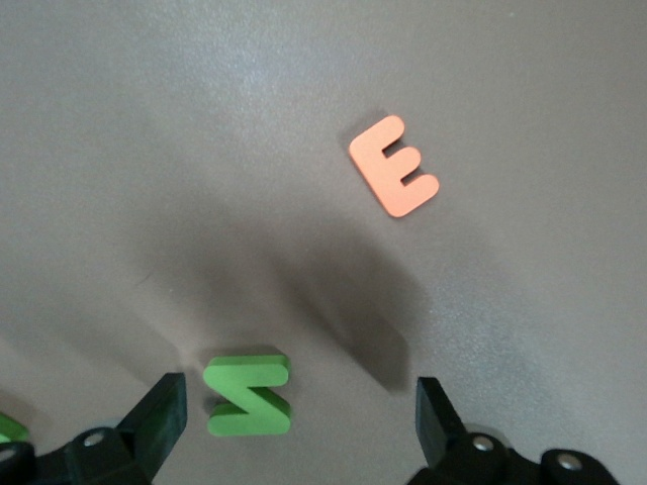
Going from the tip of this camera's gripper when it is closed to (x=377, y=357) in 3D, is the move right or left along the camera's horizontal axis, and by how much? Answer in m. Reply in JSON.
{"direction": "right", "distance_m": 0.031}

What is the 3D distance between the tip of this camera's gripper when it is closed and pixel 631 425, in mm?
141

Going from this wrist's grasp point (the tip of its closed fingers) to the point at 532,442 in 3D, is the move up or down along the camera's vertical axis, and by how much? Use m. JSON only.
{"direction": "down", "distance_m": 0.021}

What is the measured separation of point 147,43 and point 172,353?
113 mm

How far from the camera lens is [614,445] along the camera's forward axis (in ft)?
0.551

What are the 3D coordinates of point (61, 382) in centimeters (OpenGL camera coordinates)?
(-10.5, -5.3, -15.3)

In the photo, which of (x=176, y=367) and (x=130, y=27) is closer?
(x=130, y=27)

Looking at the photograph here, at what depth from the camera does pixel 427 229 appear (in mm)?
148

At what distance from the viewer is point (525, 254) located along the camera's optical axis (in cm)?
15.1

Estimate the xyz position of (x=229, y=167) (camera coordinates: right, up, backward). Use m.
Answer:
(-0.035, 0.029, -0.141)

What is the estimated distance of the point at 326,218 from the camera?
145 mm

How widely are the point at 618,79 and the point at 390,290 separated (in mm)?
112

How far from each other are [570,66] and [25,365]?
0.233 m

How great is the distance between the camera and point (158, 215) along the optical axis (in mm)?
143

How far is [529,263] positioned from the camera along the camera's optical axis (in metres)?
0.151

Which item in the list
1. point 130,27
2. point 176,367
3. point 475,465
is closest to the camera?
point 475,465

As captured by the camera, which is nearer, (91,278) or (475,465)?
(475,465)

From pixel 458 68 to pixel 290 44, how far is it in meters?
0.059

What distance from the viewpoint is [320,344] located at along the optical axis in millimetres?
154

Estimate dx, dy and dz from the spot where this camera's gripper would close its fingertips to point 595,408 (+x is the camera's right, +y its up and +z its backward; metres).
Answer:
(0.124, -0.006, 0.000)

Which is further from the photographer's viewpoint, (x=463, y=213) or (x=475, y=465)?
(x=463, y=213)

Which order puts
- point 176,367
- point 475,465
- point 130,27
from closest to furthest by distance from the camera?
1. point 475,465
2. point 130,27
3. point 176,367

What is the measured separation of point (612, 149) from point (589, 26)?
0.144ft

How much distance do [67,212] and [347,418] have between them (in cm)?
13.4

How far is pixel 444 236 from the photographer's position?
0.486 ft

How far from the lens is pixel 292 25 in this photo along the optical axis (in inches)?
5.24

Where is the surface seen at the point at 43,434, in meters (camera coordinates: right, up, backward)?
(-0.114, -0.076, -0.157)
